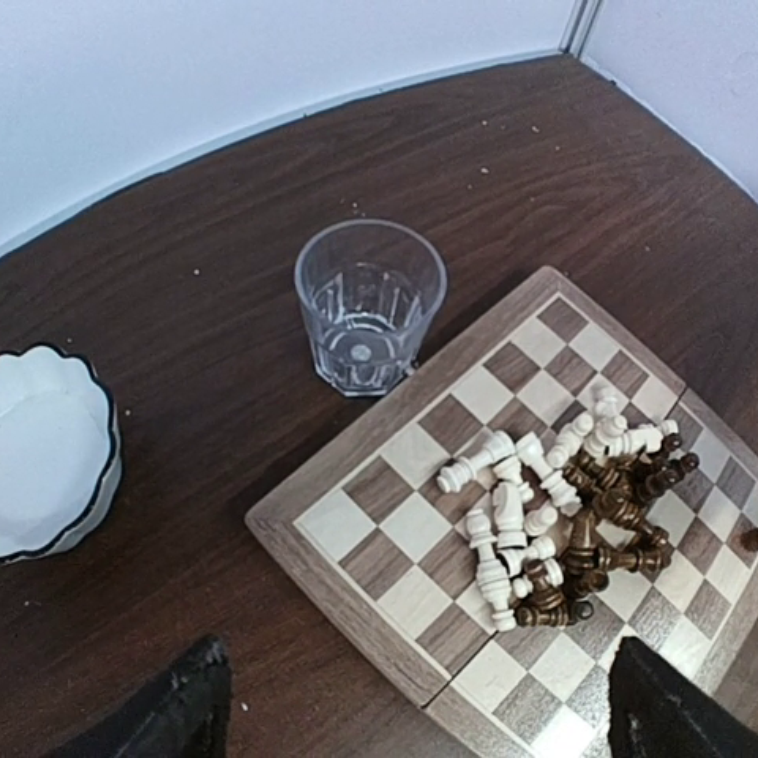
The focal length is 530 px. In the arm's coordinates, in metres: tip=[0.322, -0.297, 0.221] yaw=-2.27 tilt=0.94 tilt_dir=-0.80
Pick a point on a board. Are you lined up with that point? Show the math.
Board: pixel (362, 528)
Where the gripper would land if lowered straight down: (372, 668)
Gap right in the picture ≈ -0.008 m
Gap up in the picture ≈ 0.077 m
Picture right, in the arm's axes = (cos(yaw), sin(yaw)) = (cos(-2.27), sin(-2.27)) = (-0.644, -0.765)
Picture up, in the arm's axes = (-sin(yaw), cos(yaw)) = (0.765, -0.644)
Move = gap right · picture right + gap up · picture up = -0.008 · (-0.644, -0.765) + 0.077 · (0.765, -0.644) = (0.064, -0.043) m
Goal = tip + move = (0.322, -0.297) + (0.064, -0.043) = (0.386, -0.340) m
Distance to move = √(0.064² + (-0.043)²) = 0.077 m
Lined up (within 0.02 m)? 0.077 ≥ 0.02, so no
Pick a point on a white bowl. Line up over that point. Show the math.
White bowl: pixel (29, 450)
Where the gripper would land if lowered straight down: (372, 668)
Gap right in the picture ≈ -0.235 m
Gap up in the picture ≈ 0.105 m
Picture right, in the arm's axes = (cos(yaw), sin(yaw)) = (cos(-2.27), sin(-2.27)) = (-0.644, -0.765)
Picture up, in the arm's axes = (-sin(yaw), cos(yaw)) = (0.765, -0.644)
Move = gap right · picture right + gap up · picture up = -0.235 · (-0.644, -0.765) + 0.105 · (0.765, -0.644) = (0.232, 0.112) m
Goal = tip + move = (0.322, -0.297) + (0.232, 0.112) = (0.554, -0.185) m
Distance to move = √(0.232² + 0.112²) = 0.258 m
Lined up already (within 0.02 m)? 0.258 ≥ 0.02, so no
